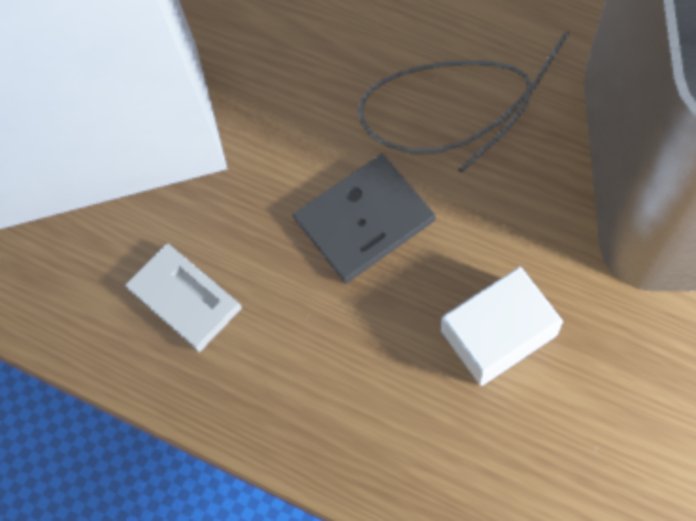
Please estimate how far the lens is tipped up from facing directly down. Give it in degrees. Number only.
22

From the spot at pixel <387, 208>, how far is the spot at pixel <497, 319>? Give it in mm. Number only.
112

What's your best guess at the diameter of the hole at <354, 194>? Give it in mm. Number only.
11

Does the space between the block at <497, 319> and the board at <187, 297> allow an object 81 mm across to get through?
yes

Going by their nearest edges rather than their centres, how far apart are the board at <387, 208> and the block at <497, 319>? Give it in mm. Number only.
64

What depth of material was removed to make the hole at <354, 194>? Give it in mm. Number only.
5

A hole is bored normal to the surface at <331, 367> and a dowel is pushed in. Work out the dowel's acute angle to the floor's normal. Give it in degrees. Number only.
0

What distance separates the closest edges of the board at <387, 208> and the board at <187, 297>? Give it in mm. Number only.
64

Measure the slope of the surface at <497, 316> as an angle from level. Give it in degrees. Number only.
0

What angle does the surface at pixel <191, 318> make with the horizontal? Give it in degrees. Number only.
0

